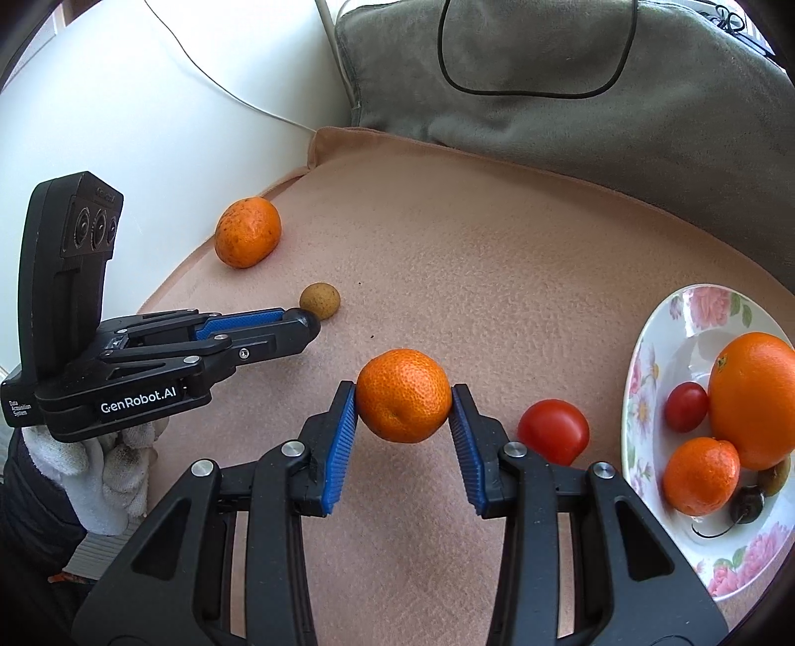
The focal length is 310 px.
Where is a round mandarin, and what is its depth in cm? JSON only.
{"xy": [404, 395], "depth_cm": 10.2}
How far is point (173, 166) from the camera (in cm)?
24.1
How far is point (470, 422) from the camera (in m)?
0.092
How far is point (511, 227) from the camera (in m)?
0.215
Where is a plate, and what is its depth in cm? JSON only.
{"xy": [646, 358], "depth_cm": 10.7}
